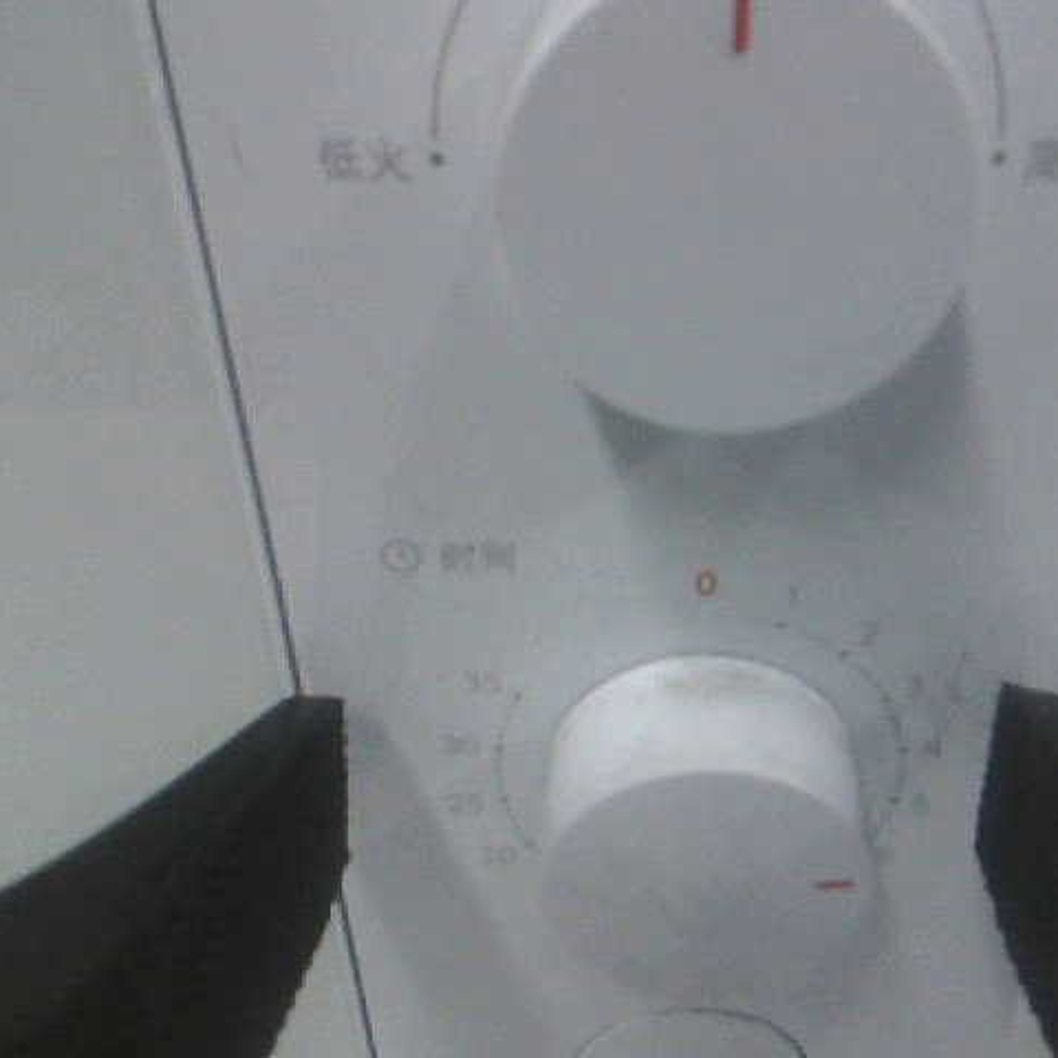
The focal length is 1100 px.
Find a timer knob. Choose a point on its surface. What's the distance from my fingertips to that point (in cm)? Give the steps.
Where the fingertips would meet: at (668, 772), depth ≈ 12.0 cm
Timer knob: at (702, 829), depth ≈ 11.4 cm
Ahead = object depth − fingertip depth = 11.4 − 12.0 = -0.6 cm
Right of the fingertips ≈ 0.3 cm
Down from the fingertips ≈ 0.4 cm
Total distance = √(ahead² + right² + down²) = √((-0.6)² + 0.3² + 0.4²) = 0.8 cm
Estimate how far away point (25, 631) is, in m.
0.12
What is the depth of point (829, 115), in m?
0.08
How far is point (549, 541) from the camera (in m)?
0.12
